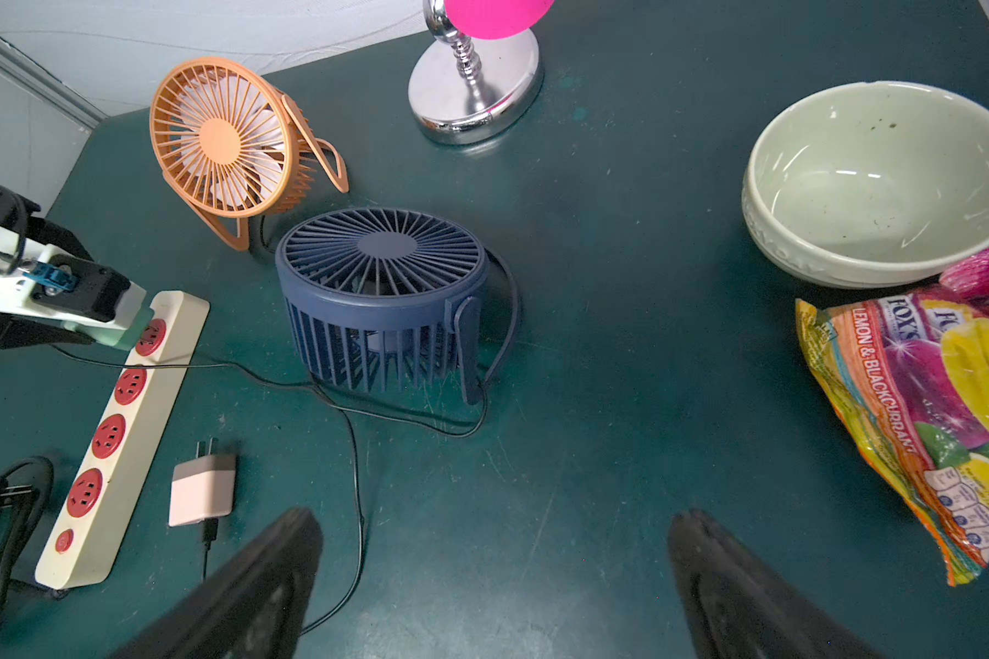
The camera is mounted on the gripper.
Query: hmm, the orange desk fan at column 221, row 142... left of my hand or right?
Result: left
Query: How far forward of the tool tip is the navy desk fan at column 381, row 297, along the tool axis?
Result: around 11.8 cm
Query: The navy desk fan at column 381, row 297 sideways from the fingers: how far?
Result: left: 5.8 cm
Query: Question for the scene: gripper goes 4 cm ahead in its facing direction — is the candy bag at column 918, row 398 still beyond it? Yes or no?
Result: yes
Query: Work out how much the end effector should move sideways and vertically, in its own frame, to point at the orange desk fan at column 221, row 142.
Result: left: 25.0 cm and up: 7.4 cm
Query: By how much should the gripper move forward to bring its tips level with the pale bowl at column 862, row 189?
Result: around 19.1 cm
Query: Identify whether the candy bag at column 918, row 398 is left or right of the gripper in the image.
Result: right
